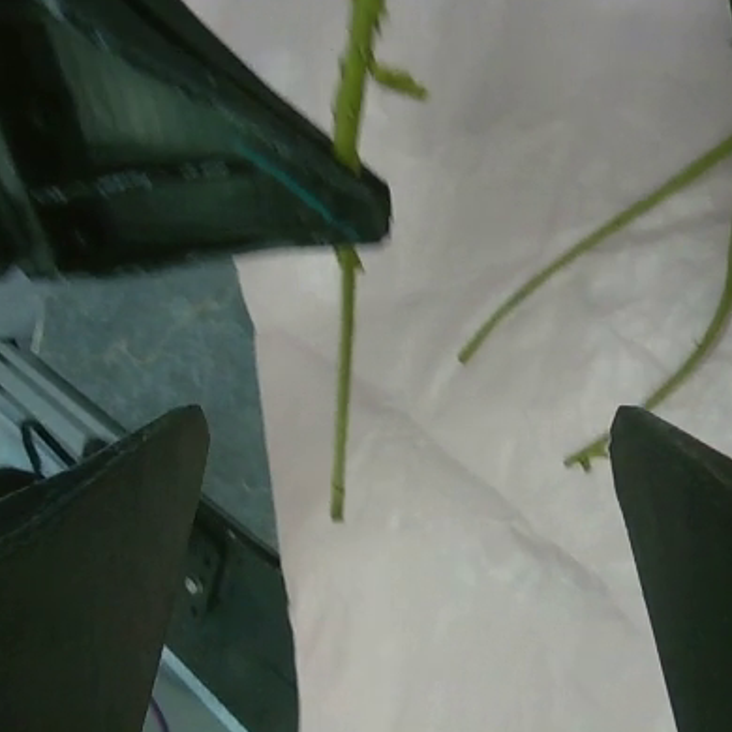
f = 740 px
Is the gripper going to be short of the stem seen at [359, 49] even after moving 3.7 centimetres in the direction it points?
yes

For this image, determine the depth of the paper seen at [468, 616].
40.1 centimetres

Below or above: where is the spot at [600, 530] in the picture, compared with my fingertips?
below

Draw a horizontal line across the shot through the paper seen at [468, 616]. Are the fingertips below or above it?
above

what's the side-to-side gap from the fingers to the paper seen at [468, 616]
3.0 centimetres right

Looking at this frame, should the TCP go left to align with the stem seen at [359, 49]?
yes

